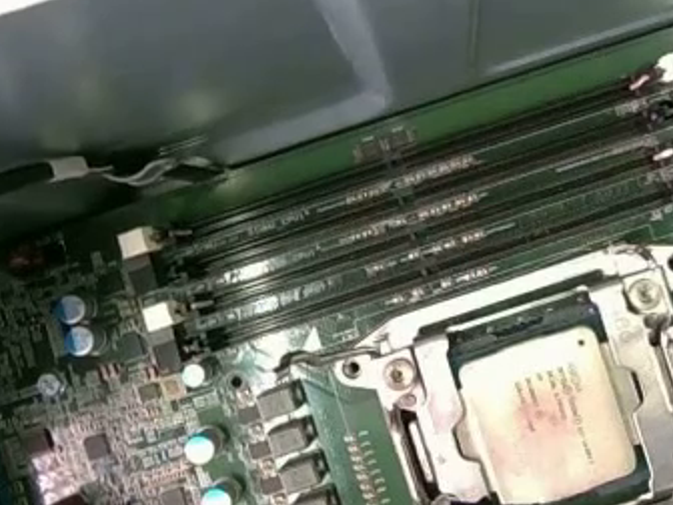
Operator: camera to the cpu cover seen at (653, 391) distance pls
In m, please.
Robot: 0.202
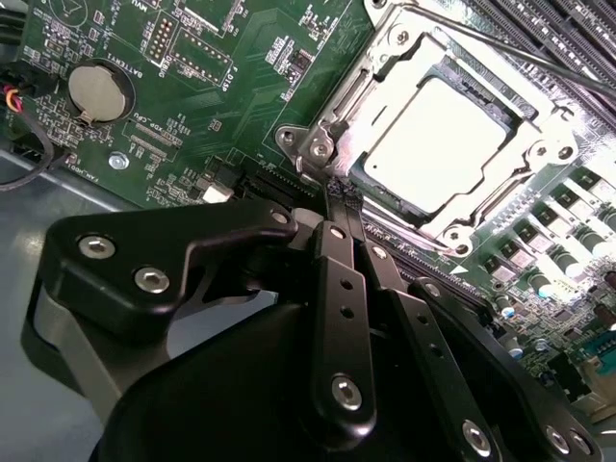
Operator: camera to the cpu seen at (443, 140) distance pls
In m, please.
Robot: 0.140
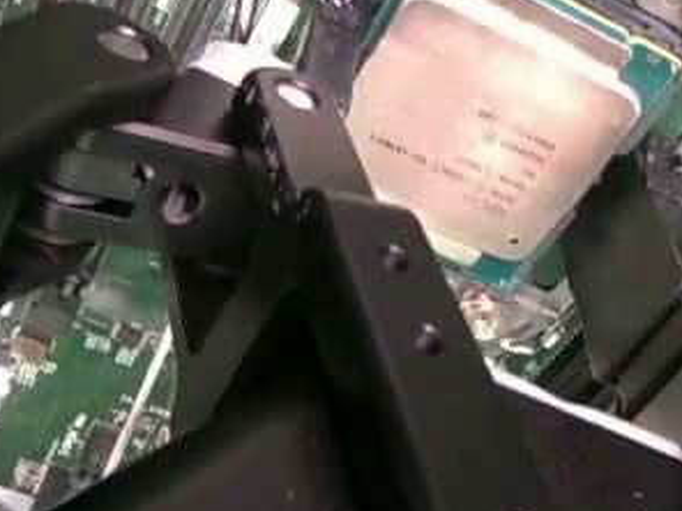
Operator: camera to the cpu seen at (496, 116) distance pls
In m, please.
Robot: 0.140
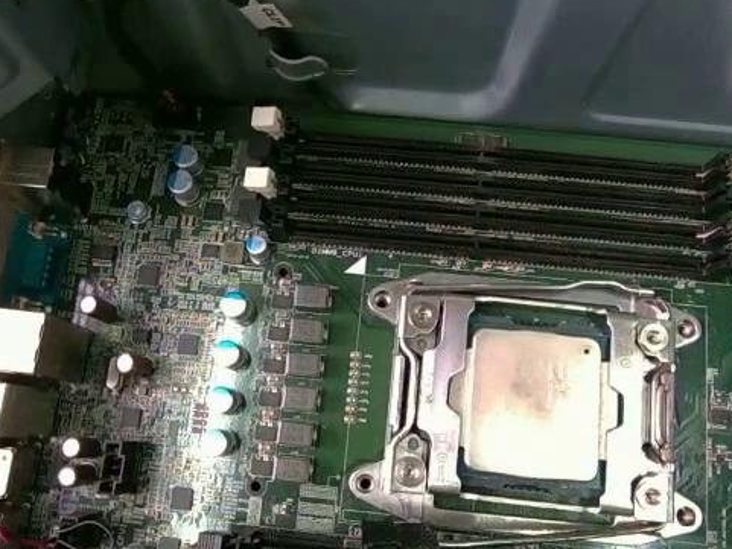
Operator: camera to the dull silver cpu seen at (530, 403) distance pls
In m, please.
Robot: 0.173
